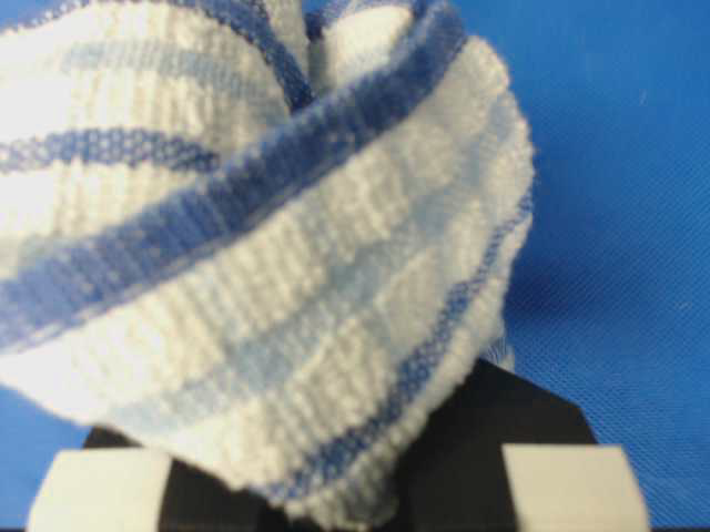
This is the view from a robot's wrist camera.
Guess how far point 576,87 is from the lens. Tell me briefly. About 206 millimetres from the camera.
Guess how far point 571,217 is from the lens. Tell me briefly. About 203 millimetres from the camera.
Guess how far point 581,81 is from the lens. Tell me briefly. About 206 millimetres from the camera.
